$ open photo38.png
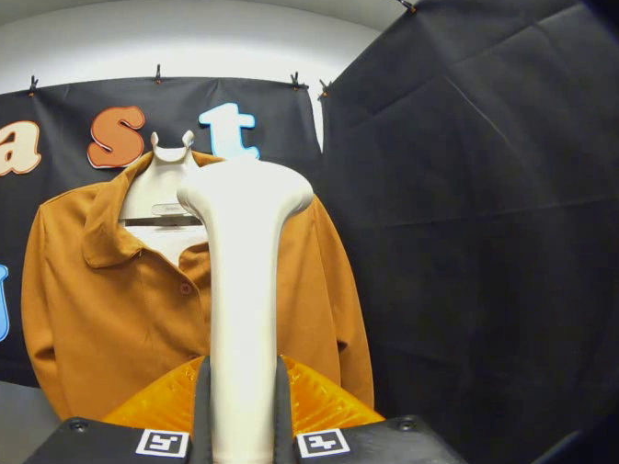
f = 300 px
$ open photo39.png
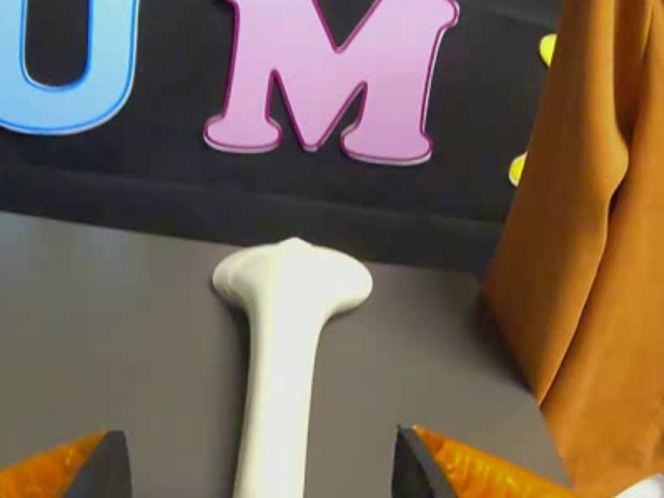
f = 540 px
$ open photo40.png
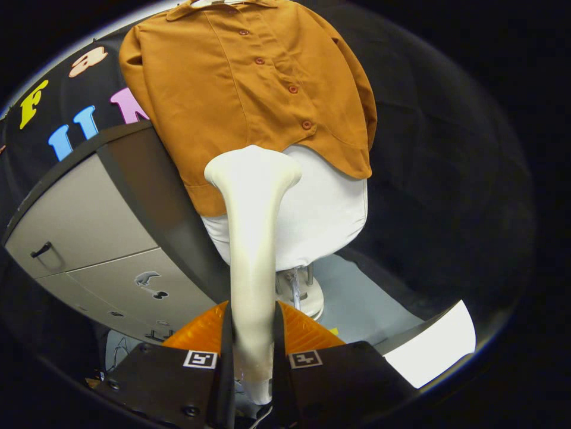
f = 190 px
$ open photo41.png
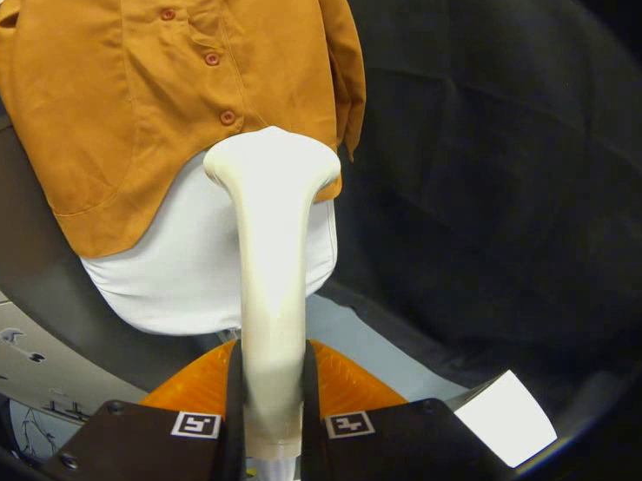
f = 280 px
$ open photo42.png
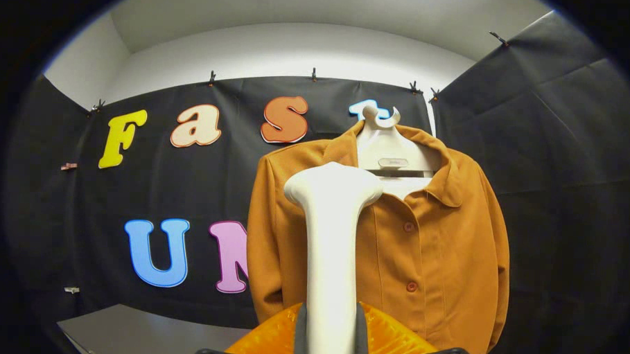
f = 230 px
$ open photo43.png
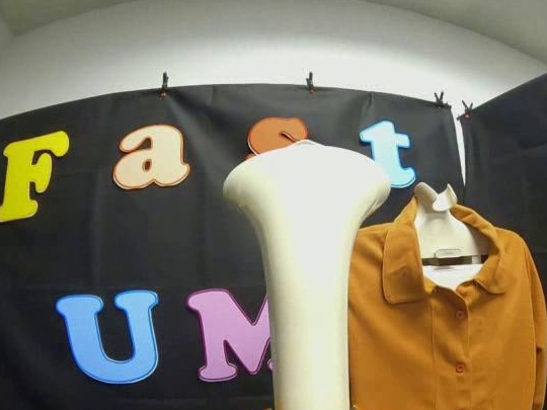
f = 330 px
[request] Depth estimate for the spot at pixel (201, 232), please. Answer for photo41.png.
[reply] 0.297 m
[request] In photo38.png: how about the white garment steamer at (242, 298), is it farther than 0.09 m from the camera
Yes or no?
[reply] yes
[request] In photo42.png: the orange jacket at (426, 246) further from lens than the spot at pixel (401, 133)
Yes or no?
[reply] no
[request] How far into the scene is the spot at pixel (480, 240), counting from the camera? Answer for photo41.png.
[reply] 0.592 m
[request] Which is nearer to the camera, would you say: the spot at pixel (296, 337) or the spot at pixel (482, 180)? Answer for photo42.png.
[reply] the spot at pixel (296, 337)
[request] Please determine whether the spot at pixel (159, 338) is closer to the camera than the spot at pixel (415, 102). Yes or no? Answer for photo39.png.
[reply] yes
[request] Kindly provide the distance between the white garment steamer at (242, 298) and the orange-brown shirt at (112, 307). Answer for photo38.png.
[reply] 0.255 m
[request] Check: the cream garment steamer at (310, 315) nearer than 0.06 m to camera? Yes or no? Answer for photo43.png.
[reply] no
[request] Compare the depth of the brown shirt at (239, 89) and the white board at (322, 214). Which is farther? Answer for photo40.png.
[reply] the white board
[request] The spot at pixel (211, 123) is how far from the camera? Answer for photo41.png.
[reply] 0.253 m
